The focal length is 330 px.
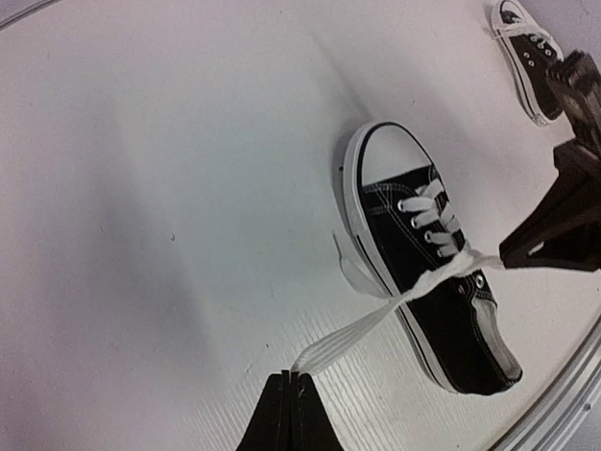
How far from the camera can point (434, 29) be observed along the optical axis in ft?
1.22

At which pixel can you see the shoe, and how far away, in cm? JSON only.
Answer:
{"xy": [444, 320], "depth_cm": 23.5}

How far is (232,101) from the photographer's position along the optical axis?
0.930 feet

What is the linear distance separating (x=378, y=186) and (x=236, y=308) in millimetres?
144

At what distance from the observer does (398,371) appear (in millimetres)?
254

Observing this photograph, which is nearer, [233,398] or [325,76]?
[233,398]

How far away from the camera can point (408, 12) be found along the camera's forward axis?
371mm

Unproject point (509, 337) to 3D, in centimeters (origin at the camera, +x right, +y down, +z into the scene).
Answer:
(22.0, 11.8, 28.3)

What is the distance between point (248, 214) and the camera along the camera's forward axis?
26.1 centimetres

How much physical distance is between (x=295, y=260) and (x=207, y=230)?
73 millimetres

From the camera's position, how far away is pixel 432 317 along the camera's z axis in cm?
23.8

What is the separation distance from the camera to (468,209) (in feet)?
1.01

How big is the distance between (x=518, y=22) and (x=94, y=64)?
0.61 m

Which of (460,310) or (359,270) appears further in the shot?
(359,270)

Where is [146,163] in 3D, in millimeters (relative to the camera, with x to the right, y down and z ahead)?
(-131, -52, 254)

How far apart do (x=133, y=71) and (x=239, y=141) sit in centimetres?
13.9

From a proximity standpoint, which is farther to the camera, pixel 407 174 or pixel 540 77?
pixel 540 77

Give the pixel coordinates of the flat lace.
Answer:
[360,326]

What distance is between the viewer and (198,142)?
0.27 metres
